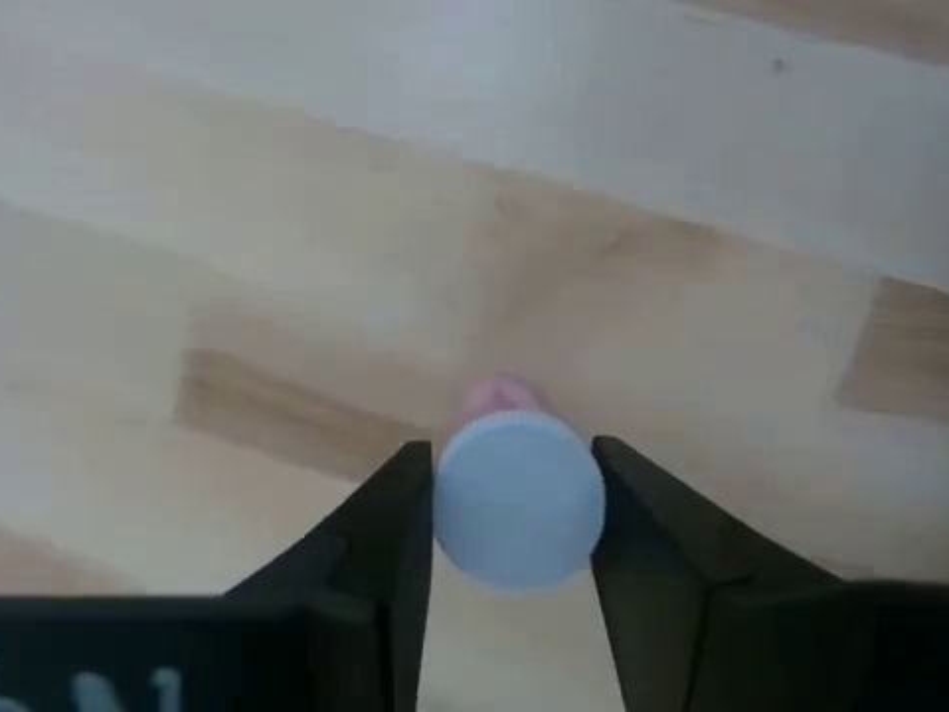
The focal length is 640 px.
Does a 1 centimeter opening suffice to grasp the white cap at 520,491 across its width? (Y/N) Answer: N
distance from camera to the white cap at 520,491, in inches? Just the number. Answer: 4
